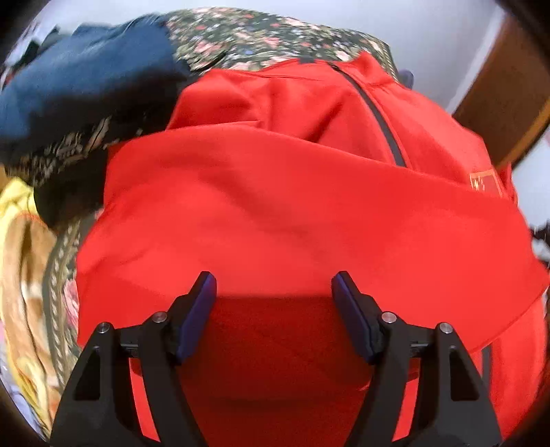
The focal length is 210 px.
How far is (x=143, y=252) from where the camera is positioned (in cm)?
12.5

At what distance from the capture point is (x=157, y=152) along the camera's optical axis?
13.1 centimetres

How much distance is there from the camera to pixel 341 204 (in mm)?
124

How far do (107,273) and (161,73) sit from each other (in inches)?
5.98

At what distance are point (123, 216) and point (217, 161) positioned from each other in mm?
93

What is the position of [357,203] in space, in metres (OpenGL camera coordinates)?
(0.051, 0.011, -0.124)

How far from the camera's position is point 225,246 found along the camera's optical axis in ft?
0.399

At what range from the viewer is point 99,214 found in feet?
0.601

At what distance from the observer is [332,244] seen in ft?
0.389

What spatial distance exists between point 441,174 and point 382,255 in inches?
4.24

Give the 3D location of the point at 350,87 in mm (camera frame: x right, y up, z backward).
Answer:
(69, 123, -158)

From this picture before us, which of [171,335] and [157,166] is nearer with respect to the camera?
[171,335]

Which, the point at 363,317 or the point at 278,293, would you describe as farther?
the point at 278,293

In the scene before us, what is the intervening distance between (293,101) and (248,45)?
0.240 m

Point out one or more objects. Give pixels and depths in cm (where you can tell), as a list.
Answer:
- floral bedspread [261, 37]
- dark blue garment [86, 83]
- dark zipper [379, 118]: 15.8 cm
- large red jacket [292, 213]: 12.3 cm

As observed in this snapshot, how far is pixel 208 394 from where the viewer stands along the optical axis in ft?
0.278

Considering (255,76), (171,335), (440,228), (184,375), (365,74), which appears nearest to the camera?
(171,335)

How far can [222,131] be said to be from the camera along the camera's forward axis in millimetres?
124
